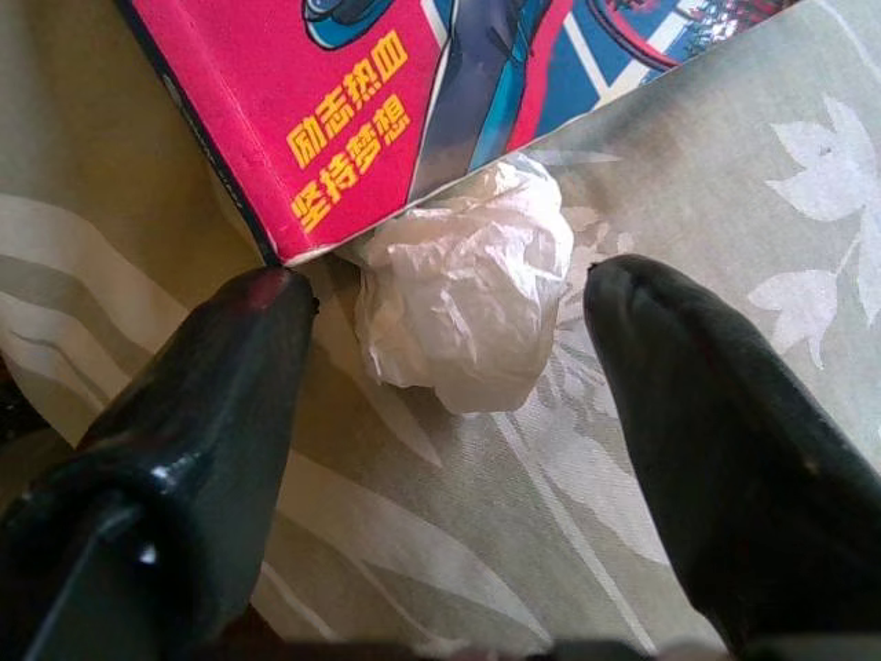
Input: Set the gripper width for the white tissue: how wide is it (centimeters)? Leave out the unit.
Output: 3.7
